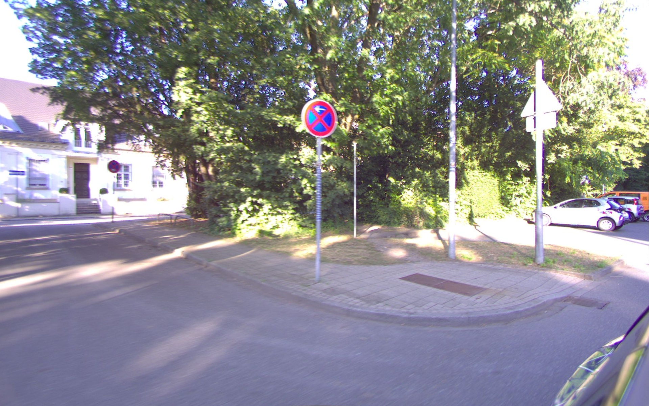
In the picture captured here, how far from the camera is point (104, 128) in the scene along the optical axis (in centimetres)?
1719

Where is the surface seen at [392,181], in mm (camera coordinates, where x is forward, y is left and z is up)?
(16085, -3480, 803)

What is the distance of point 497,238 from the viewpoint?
1191 cm

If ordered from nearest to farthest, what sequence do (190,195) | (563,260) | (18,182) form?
(563,260) → (190,195) → (18,182)

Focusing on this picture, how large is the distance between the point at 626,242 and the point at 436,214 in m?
6.19

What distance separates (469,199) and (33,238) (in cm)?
1728

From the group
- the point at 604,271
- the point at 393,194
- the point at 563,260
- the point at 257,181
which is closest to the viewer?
the point at 604,271

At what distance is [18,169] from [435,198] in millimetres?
28462

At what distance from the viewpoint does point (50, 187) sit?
25.3 meters

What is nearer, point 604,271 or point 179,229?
point 604,271

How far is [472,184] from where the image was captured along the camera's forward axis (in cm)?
1666

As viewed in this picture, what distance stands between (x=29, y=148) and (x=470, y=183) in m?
29.9

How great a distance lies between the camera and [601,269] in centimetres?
677

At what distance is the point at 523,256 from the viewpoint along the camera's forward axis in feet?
26.3

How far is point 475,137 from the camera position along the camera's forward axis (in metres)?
16.9

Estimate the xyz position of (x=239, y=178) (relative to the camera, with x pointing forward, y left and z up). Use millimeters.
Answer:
(11945, 2866, 712)

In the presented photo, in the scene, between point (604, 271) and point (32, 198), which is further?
point (32, 198)

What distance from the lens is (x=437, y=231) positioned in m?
13.4

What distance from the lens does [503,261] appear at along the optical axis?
7566 mm

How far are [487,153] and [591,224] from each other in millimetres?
6597

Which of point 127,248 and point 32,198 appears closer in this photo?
point 127,248

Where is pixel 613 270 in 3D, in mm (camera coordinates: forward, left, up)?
(7038, -6142, -1444)

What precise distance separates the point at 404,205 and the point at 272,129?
695cm
